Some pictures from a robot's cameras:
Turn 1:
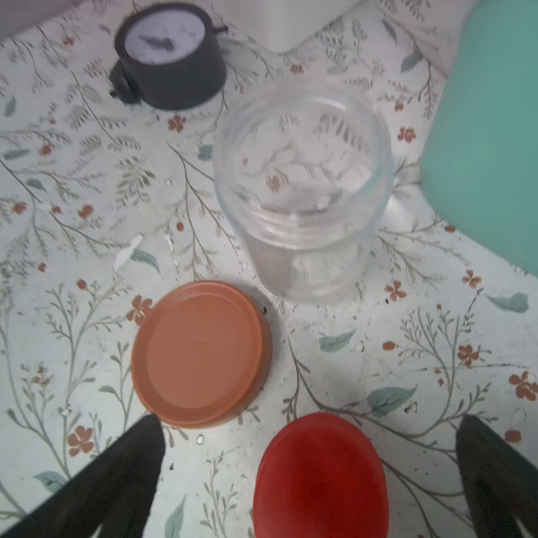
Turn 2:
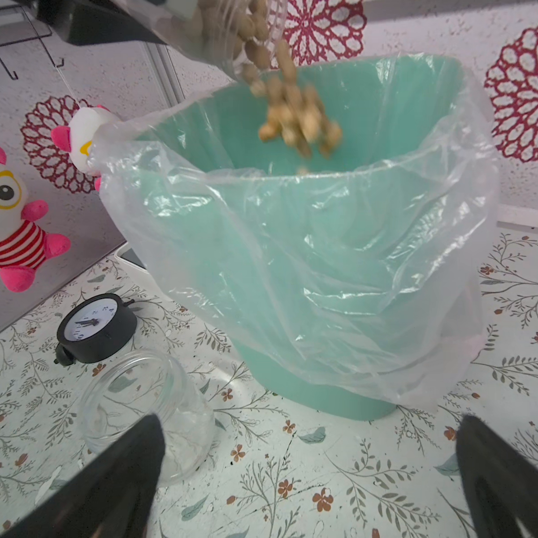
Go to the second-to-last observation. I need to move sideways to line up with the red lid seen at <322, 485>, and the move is 5mm right.
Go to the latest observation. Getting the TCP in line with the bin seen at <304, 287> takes 5mm left and 8mm up.
